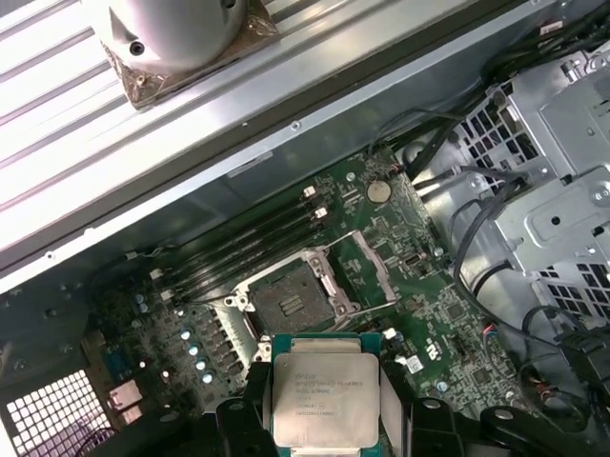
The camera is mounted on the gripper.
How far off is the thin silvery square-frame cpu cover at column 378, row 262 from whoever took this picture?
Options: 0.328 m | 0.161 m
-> 0.328 m
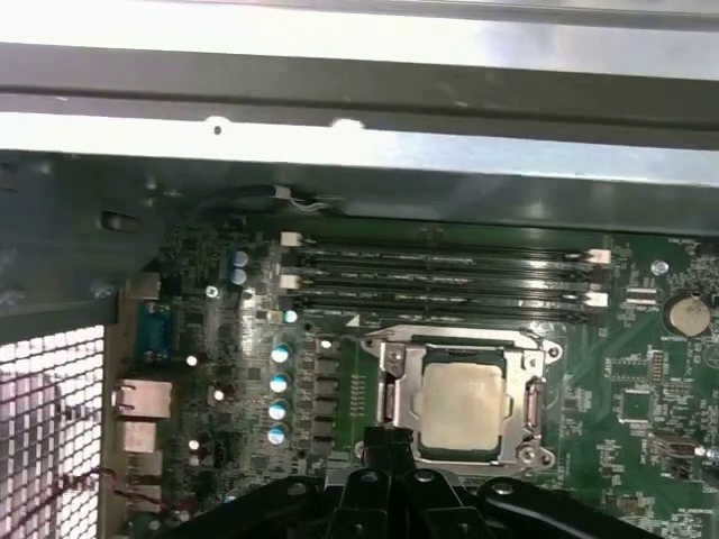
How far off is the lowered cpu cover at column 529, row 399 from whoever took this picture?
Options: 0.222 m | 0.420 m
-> 0.222 m
